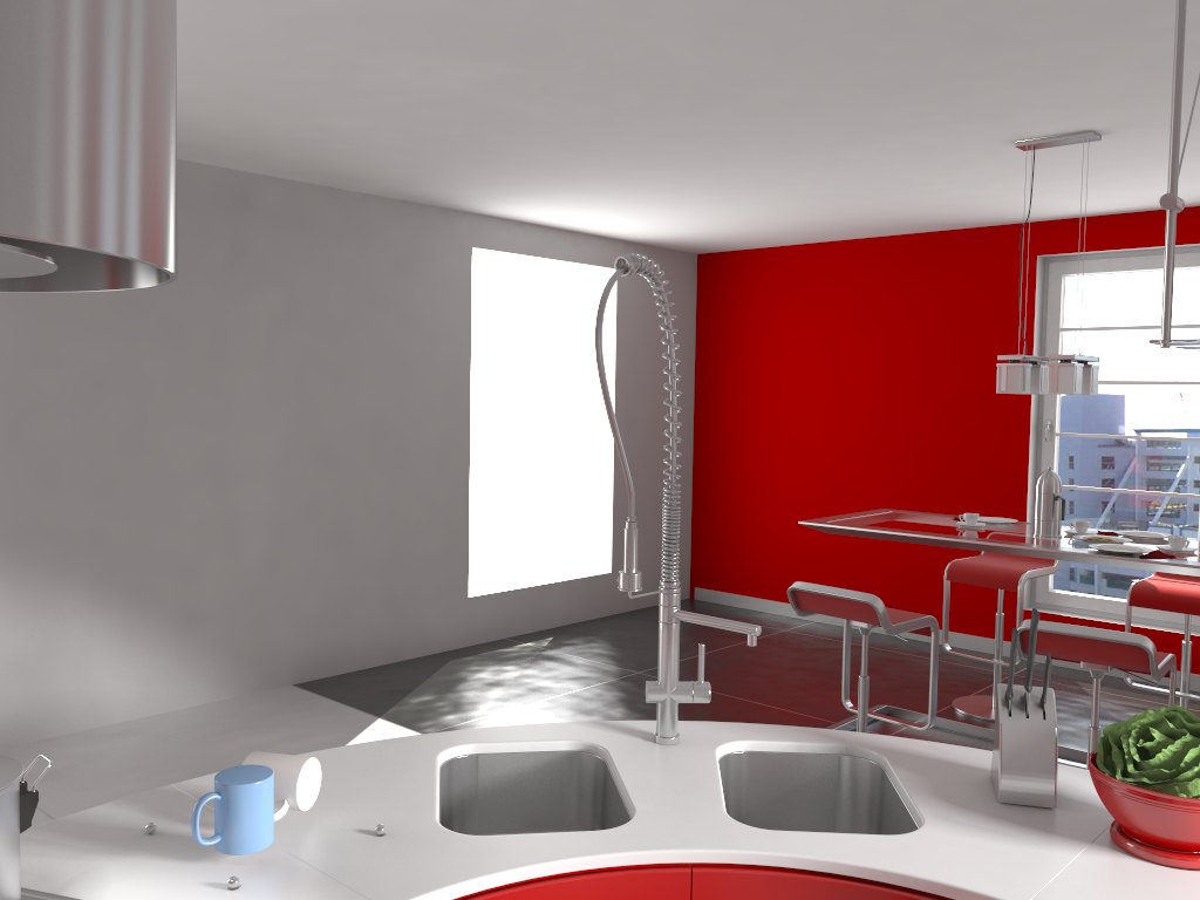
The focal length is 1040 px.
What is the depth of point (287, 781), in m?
1.551
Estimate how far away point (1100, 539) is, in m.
4.058
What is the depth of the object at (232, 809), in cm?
146.1
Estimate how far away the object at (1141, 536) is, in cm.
423.4
